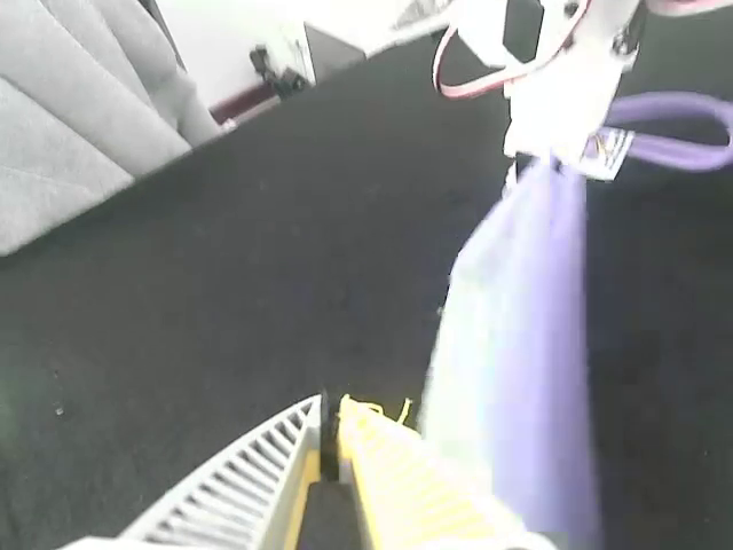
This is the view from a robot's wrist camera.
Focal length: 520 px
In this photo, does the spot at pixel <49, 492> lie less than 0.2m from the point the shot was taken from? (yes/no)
no
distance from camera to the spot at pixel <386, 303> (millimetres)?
351mm
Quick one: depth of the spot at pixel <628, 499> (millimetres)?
255mm
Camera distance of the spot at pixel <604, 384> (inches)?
11.3in
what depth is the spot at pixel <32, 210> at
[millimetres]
501mm
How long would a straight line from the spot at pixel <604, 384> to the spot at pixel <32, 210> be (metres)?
0.508m
